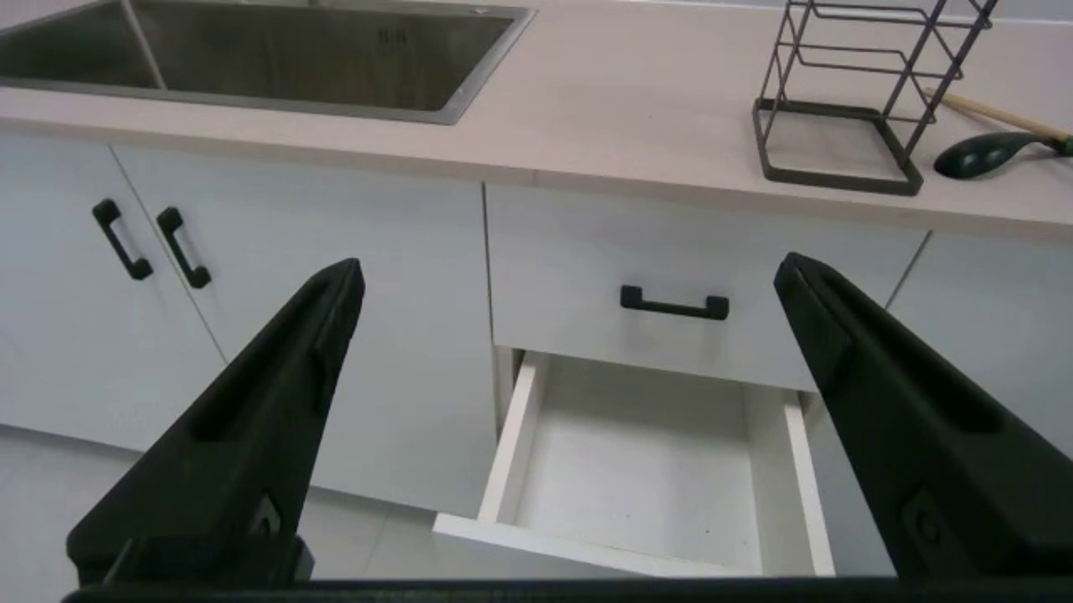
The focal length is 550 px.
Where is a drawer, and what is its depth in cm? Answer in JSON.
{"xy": [654, 479], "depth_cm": 70.7}
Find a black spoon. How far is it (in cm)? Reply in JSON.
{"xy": [984, 151], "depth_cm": 45.0}
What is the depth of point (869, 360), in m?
0.097
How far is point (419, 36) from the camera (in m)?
0.836
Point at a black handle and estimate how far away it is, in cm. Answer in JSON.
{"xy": [170, 220], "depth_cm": 58.1}
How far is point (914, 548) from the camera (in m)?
0.085
